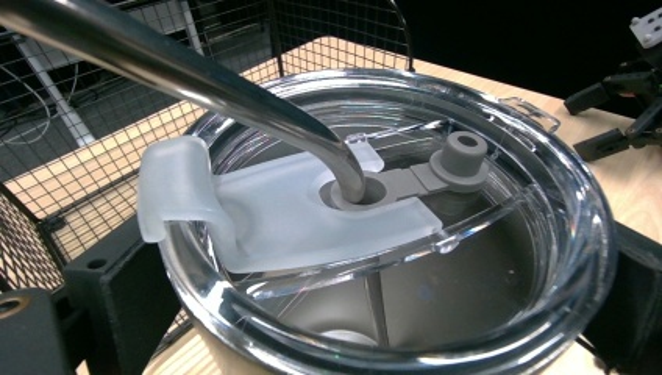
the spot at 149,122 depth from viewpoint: 18.0 in
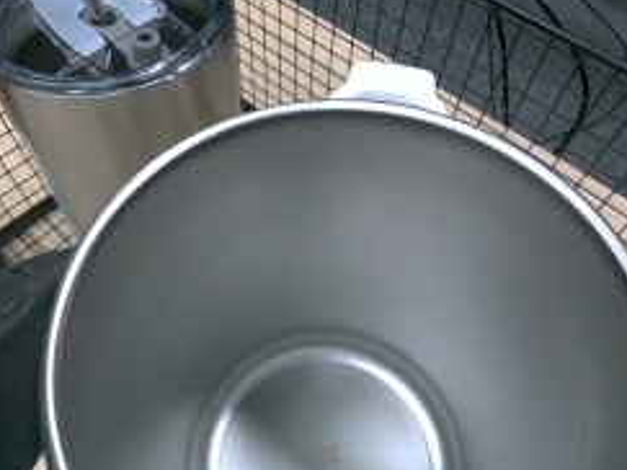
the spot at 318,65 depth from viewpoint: 16.8 in
